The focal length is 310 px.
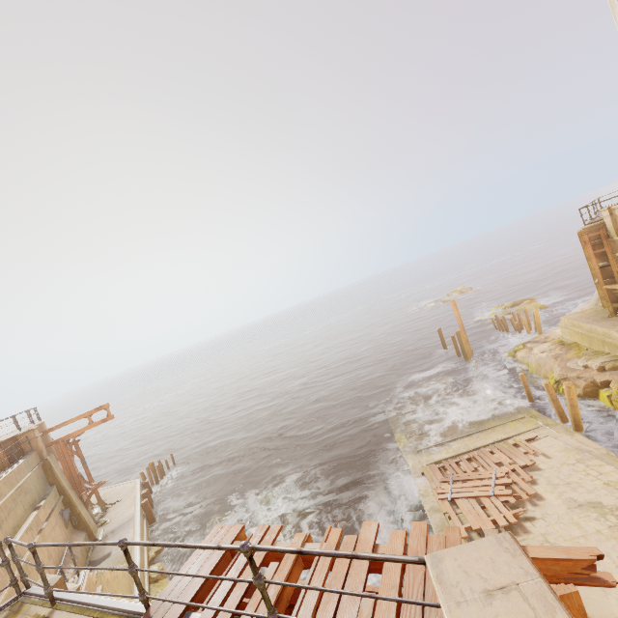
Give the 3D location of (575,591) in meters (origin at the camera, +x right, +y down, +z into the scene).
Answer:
(1.72, 1.82, 1.99)

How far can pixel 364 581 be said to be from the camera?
10.2 feet

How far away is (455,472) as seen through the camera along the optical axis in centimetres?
1312

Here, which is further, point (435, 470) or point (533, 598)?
point (435, 470)

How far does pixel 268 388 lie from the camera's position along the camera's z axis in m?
46.7

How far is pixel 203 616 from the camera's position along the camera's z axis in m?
3.40

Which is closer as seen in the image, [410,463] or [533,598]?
[533,598]

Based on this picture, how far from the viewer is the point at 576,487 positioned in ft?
32.9

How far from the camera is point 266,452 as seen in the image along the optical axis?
25594 mm

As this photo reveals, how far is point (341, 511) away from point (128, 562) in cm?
1411

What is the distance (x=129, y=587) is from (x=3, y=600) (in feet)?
12.9

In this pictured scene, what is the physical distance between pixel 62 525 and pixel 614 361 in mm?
28279

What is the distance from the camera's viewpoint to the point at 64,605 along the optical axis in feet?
15.1

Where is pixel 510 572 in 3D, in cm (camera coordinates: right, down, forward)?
(109, 142, 167)

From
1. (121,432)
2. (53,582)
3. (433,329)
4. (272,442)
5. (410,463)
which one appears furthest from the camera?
(121,432)

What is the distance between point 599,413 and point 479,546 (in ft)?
60.6

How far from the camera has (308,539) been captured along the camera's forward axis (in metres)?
4.08

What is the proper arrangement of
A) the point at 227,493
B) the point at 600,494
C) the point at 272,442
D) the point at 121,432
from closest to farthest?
the point at 600,494 < the point at 227,493 < the point at 272,442 < the point at 121,432

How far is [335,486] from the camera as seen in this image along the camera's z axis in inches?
692

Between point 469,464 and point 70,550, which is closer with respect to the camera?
point 70,550

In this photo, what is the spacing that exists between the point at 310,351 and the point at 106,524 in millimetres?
48691

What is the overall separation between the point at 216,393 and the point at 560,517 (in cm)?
5597

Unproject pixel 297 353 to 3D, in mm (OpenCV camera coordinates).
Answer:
(-2433, 9836, 67688)
